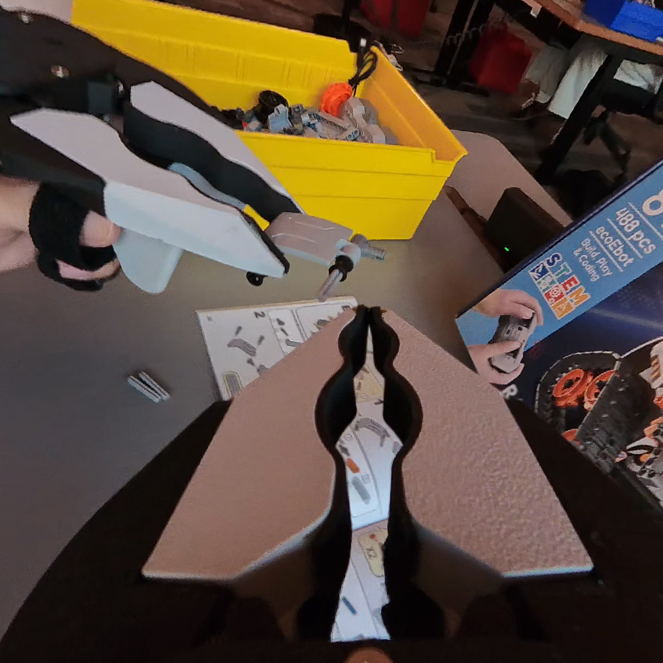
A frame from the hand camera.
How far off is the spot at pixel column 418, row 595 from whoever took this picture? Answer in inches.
9.3 in.
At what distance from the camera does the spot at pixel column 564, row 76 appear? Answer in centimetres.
231.9 cm.
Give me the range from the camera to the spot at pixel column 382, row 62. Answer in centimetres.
50.4 cm.
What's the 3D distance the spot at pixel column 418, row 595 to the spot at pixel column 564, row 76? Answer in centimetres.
277.5 cm.
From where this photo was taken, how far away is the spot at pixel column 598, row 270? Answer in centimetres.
28.5 cm.
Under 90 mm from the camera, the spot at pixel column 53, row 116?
No.
